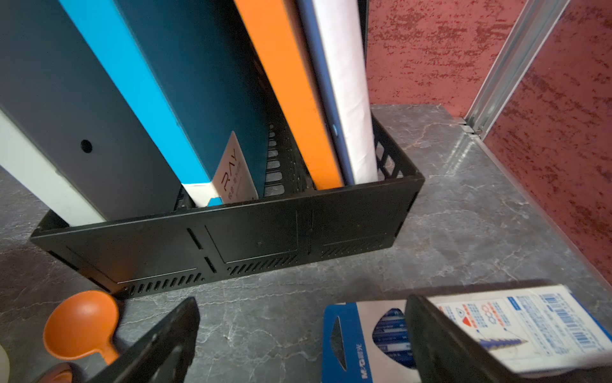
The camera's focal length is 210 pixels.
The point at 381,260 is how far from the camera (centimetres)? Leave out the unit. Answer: 21
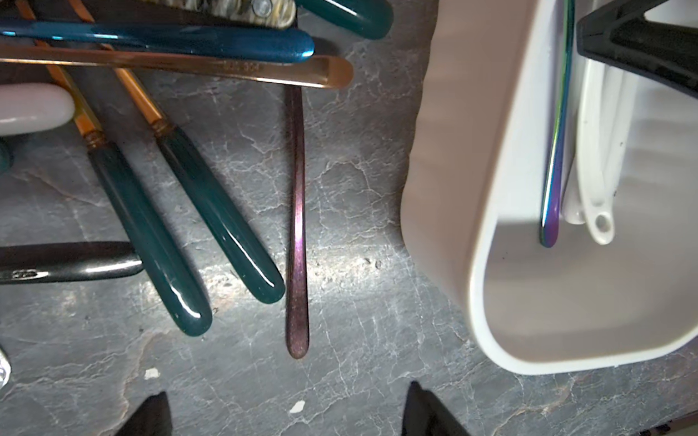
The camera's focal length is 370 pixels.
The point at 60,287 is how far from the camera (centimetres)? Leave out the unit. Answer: 13
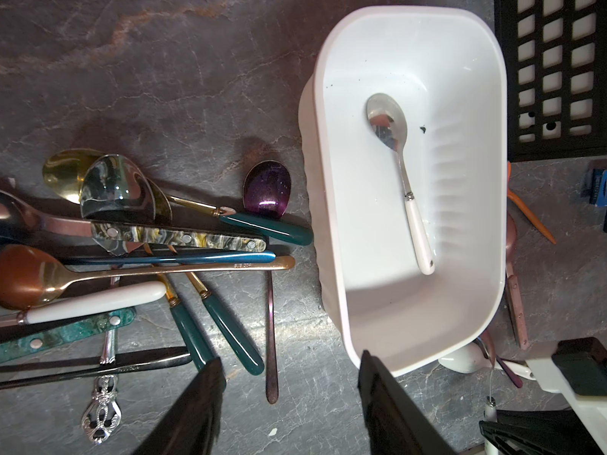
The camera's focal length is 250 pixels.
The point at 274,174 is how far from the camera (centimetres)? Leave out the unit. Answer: 19
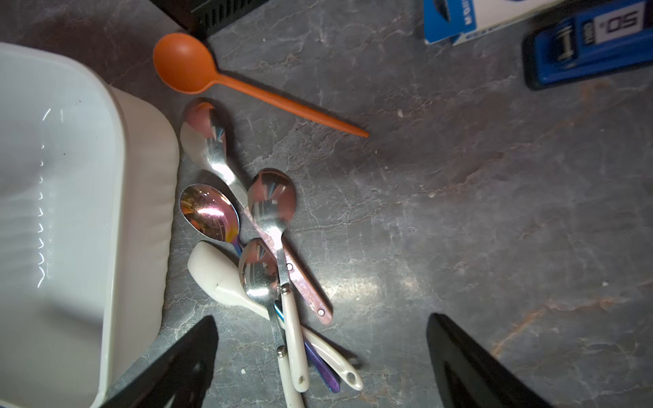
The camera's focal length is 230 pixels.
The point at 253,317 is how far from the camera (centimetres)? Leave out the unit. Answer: 22
